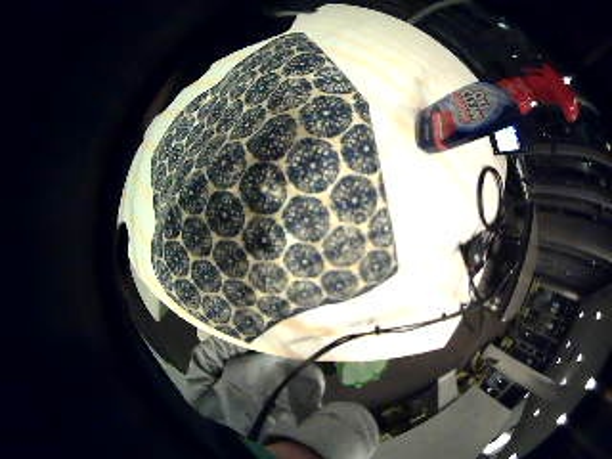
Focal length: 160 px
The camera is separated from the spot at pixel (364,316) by 21 cm.
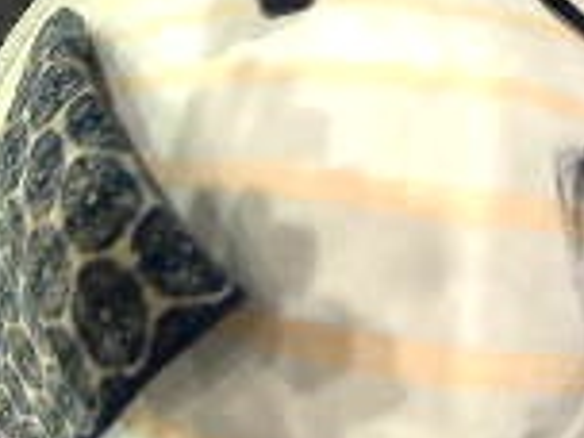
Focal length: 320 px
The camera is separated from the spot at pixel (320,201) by 13 cm.
